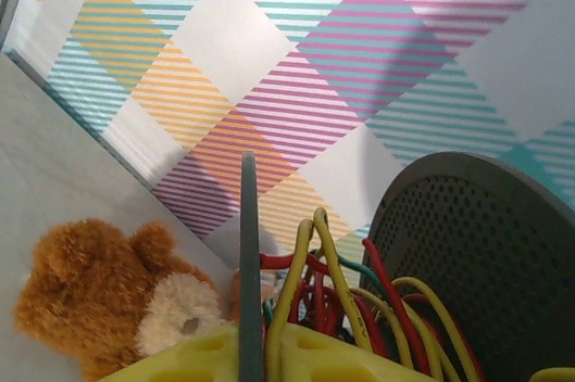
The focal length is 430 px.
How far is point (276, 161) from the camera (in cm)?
42.9
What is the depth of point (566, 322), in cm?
9.7
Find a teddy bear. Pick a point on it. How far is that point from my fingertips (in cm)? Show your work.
Where the fingertips would meet: at (259, 347), depth ≈ 9.3 cm
Teddy bear: at (108, 297), depth ≈ 32.9 cm
Forward = object depth − fingertip depth = 32.9 − 9.3 = 23.6 cm
Right of the fingertips ≈ -11.5 cm
Down from the fingertips ≈ 5.2 cm
Straight-line distance = √(forward² + right² + down²) = √(23.6² + (-11.5)² + 5.2²) = 26.8 cm
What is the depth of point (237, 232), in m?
0.508
